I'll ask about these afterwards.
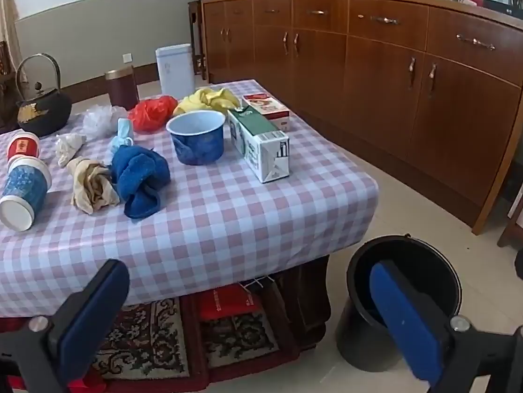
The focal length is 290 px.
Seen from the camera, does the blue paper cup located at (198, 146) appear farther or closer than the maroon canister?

closer

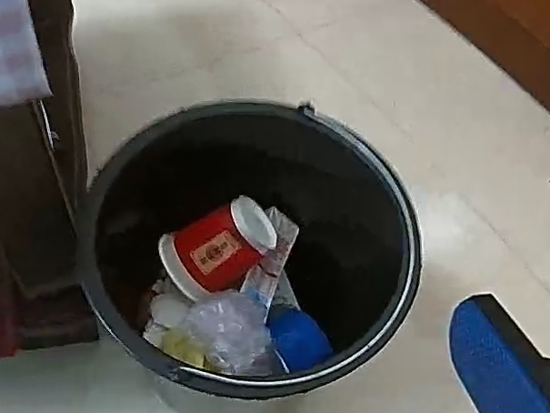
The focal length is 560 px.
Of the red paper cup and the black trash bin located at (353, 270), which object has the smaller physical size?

the red paper cup

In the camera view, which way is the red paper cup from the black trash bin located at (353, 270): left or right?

left

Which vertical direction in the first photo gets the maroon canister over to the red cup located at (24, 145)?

down

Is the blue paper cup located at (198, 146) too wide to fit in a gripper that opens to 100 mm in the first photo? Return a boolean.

false

